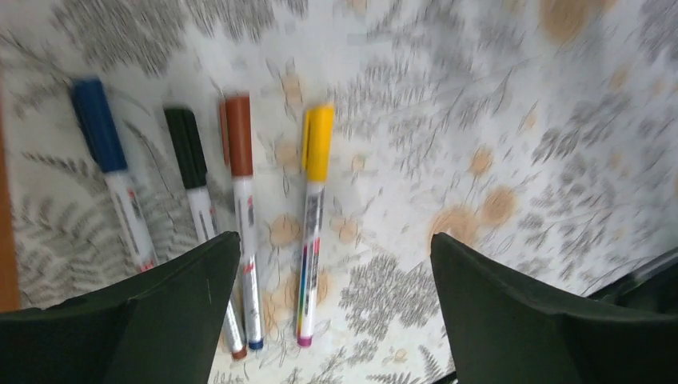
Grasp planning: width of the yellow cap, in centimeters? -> 1.5 cm.
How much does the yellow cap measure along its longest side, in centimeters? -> 3.9 cm.
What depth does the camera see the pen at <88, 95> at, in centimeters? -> 14.5 cm.
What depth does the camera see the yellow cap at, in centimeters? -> 18.0 cm.
